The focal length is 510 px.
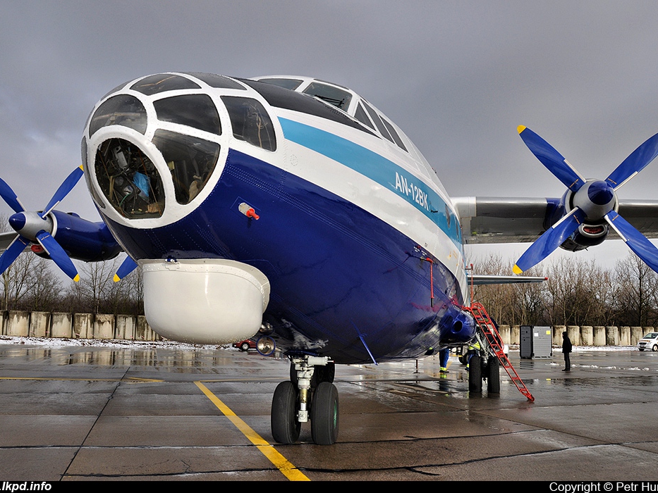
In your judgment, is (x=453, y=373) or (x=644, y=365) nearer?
(x=453, y=373)

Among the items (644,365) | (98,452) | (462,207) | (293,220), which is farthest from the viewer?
(644,365)

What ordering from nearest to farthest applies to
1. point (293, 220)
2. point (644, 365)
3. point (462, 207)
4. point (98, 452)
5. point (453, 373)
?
1. point (293, 220)
2. point (98, 452)
3. point (462, 207)
4. point (453, 373)
5. point (644, 365)

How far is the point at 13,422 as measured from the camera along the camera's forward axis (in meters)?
7.11

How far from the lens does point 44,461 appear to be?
4936 millimetres

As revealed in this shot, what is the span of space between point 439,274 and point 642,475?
3.18 meters

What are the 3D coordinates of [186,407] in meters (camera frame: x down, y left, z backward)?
(2.92, 2.58, -9.26)

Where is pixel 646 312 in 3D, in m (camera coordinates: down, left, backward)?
(7.94, -38.24, -61.57)

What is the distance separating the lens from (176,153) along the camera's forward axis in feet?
12.1

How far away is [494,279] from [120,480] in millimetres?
14940

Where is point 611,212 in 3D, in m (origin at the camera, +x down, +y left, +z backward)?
(-0.63, -5.24, -9.46)

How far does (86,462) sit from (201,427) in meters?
2.38

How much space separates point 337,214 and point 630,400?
410 inches

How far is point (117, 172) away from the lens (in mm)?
3861

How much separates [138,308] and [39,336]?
11.3m

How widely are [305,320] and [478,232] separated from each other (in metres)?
9.53

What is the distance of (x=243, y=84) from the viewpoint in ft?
14.5

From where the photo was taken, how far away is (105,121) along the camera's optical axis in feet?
12.4

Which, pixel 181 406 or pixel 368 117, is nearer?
pixel 368 117

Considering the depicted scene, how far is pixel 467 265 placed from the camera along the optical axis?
35.3 ft

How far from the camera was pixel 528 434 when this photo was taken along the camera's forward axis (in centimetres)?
701

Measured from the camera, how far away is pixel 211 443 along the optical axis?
608 centimetres

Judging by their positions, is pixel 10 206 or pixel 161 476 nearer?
pixel 161 476
